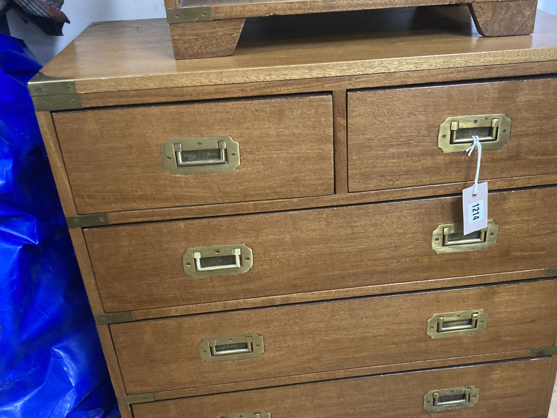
Measured across, the auction tag near column 475, row 208 comes to 3 cm.
The length of the auction tag near column 475, row 208 is about 7 cm.
The z-distance from the camera to the wooden campaign chest near column 325, row 225 is 119 cm.
Measured from the camera, the auction tag near column 475, row 208 is 119 cm away.
The actual distance between the auction tag near column 475, row 208 and the long drawer near column 328, row 249 is close to 21 cm.
